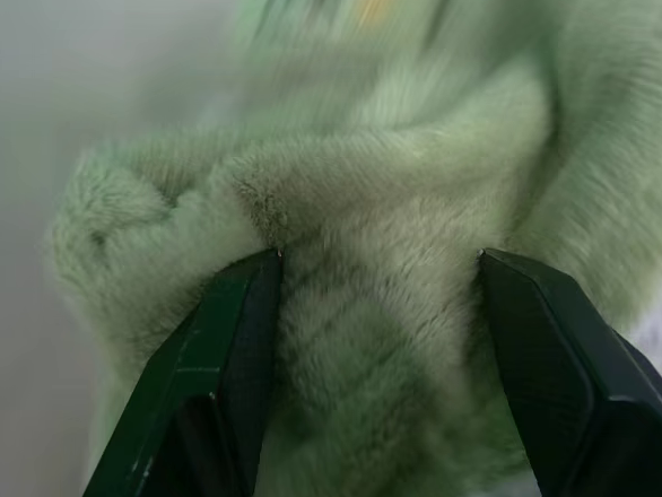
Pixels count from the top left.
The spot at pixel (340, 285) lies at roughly 4 inches from the camera.
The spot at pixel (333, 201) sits 4 inches from the camera.
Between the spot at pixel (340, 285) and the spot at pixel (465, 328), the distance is 1 inch.
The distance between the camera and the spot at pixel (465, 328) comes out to 4 inches.
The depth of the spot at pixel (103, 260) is 3 inches.
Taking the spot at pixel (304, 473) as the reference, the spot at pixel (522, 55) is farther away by 1 inch.
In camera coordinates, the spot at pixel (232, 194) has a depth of 3 inches.
